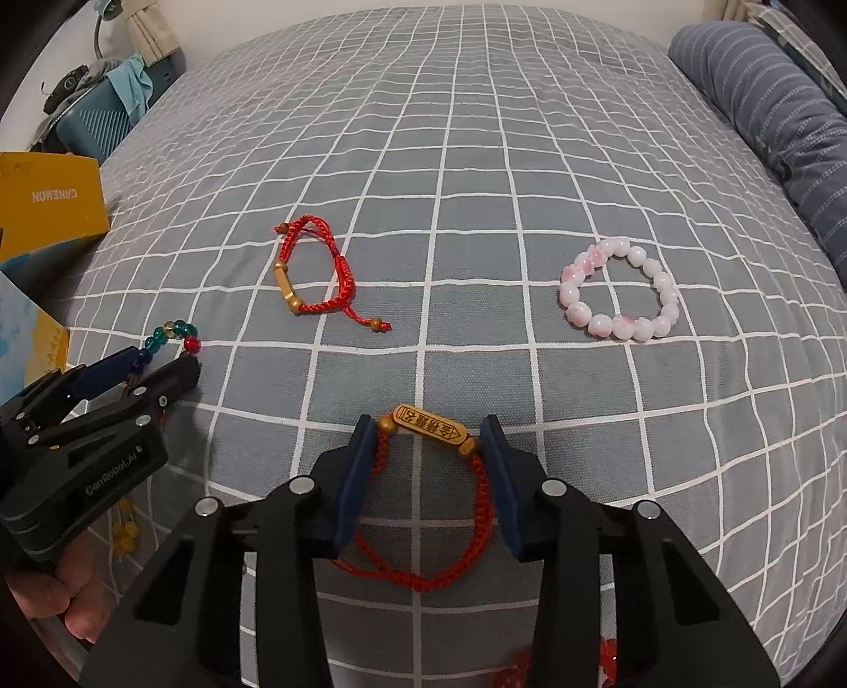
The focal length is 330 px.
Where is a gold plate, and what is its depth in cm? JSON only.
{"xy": [413, 419], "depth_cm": 12.1}
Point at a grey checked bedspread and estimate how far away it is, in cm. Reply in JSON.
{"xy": [463, 146], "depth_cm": 22.8}
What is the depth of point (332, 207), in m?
0.194
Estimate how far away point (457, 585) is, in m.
0.097
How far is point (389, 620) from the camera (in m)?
0.091
